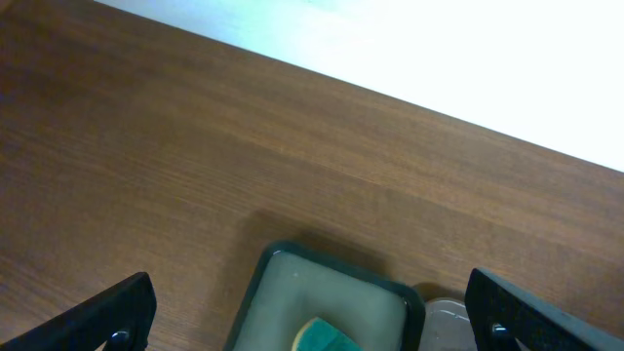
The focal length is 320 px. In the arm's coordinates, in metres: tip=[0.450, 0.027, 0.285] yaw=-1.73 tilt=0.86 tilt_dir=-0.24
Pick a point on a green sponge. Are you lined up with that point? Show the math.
Green sponge: pixel (319, 336)
Spot straight below the gripper: (285, 304)
Offset right in the picture ≈ 0.037 m
Offset up in the picture ≈ -0.033 m
Picture right, in the arm's axes = (cos(yaw), sin(yaw)) = (cos(-1.73), sin(-1.73)) = (-0.159, -0.987)
Picture up, in the arm's axes = (-sin(yaw), cos(yaw)) = (0.987, -0.159)
Move = offset right × picture right + offset up × picture up = 0.037 × (-0.159, -0.987) + (-0.033) × (0.987, -0.159) = (-0.038, -0.031) m
Target = tip + move = (0.450, 0.027) + (-0.038, -0.031) = (0.412, -0.004) m
Length of the move = √((-0.038)² + (-0.031)²) = 0.049 m
Lined up (within 0.02 m)? 0.049 ≥ 0.02, so no
